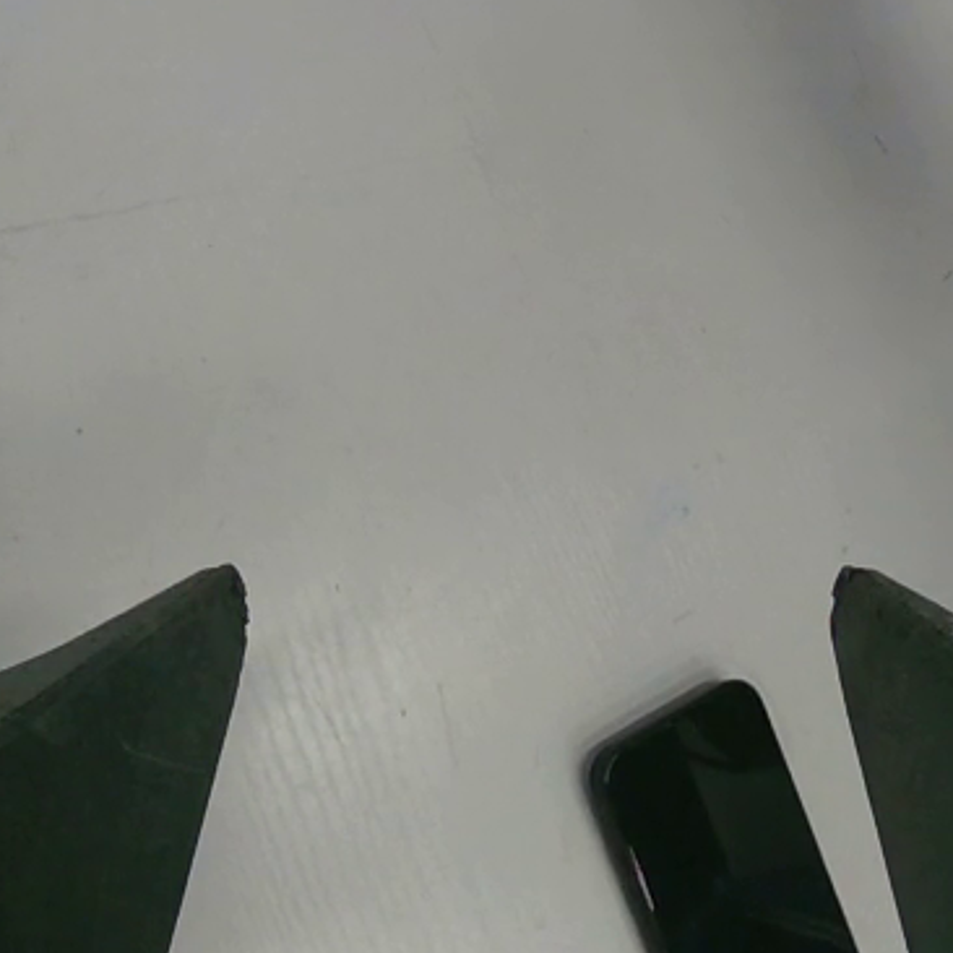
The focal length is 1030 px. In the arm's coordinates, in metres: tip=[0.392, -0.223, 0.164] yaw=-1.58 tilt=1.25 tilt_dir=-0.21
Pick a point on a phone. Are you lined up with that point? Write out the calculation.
Phone: at (730, 894)
Where the gripper would land if lowered straight down: (255, 685)
Gap right in the picture ≈ 0.153 m
Gap up in the picture ≈ -0.057 m
Picture right, in the arm's axes = (cos(yaw), sin(yaw)) = (cos(-1.58), sin(-1.58)) = (-0.009, -1.000)
Picture up, in the arm's axes = (-sin(yaw), cos(yaw)) = (1.000, -0.009)
Move = gap right * picture right + gap up * picture up = 0.153 * (-0.009, -1.000) + (-0.057) * (1.000, -0.009) = (-0.058, -0.152) m
Goal = tip + move = (0.392, -0.223) + (-0.058, -0.152) = (0.334, -0.375) m
Distance to move = sqrt((-0.058)^2 + (-0.152)^2) = 0.163 m
Lined up (within 0.02 m)? 0.163 >= 0.02, so no
